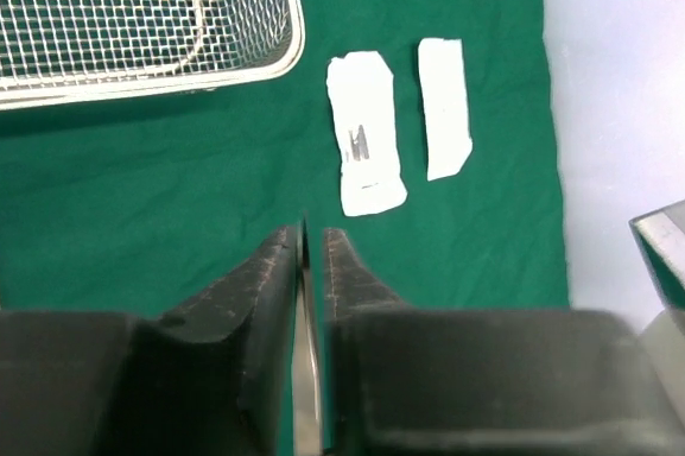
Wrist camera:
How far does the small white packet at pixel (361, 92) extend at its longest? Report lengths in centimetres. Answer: around 11.8 centimetres
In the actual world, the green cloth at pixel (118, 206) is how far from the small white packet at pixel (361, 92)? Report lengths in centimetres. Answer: around 18.2 centimetres
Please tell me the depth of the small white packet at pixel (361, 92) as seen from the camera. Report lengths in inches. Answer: around 13.3 inches
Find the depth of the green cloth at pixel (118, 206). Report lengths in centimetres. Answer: around 24.6 centimetres
